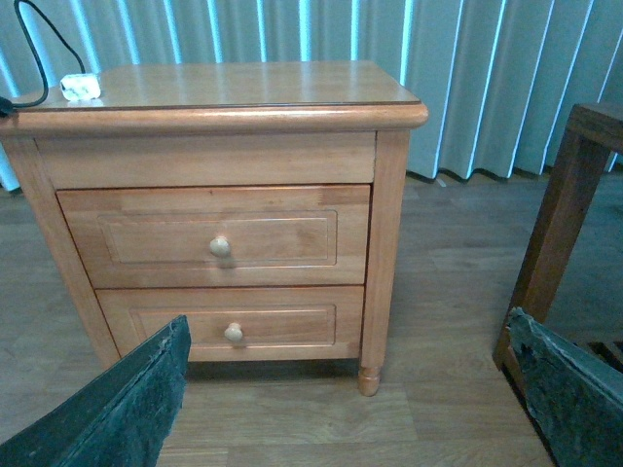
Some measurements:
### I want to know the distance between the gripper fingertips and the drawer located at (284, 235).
0.393m

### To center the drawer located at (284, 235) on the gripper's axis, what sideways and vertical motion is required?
0.044m to the left / 0.173m down

